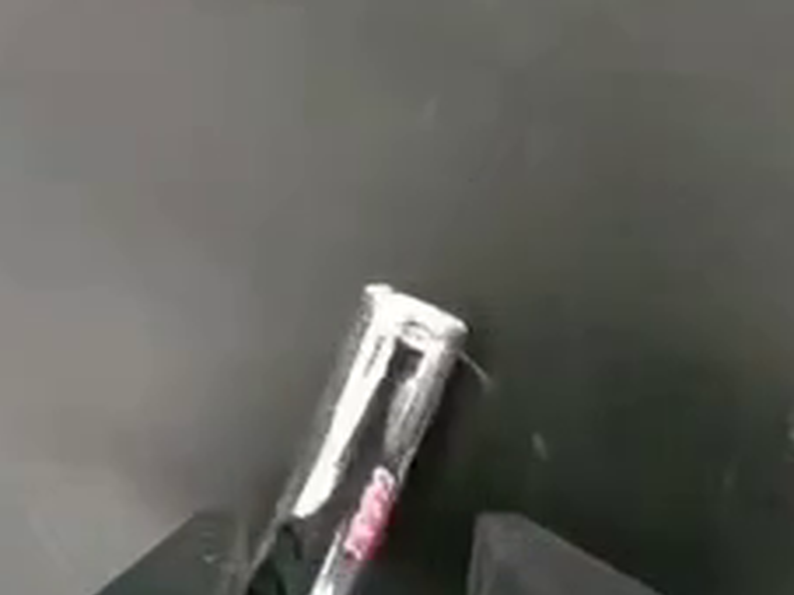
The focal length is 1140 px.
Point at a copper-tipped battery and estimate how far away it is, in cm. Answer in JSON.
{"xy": [313, 551], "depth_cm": 11.3}
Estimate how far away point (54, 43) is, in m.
0.12
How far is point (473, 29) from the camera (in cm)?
11.3
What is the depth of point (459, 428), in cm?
11.4
